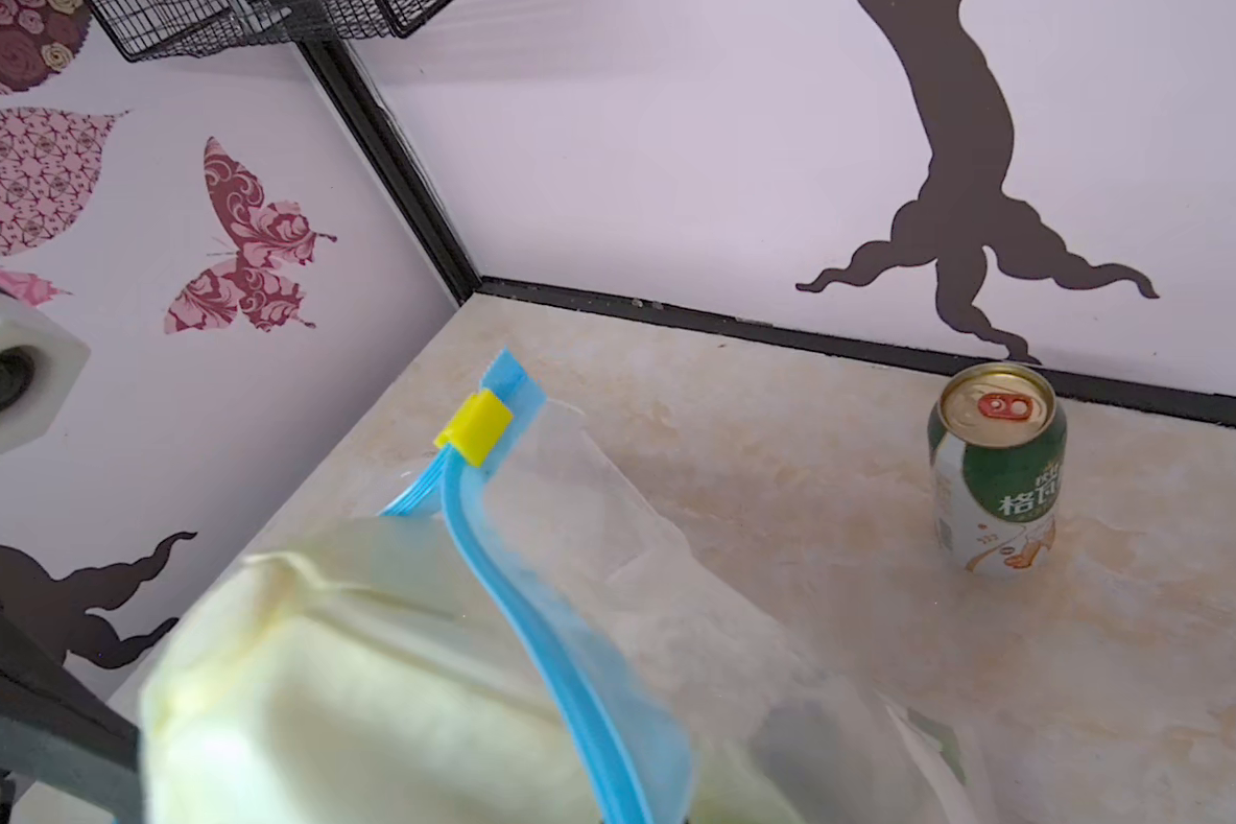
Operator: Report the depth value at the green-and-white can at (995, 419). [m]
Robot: 0.354 meters.
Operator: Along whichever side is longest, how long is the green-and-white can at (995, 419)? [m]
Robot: 0.114 meters.
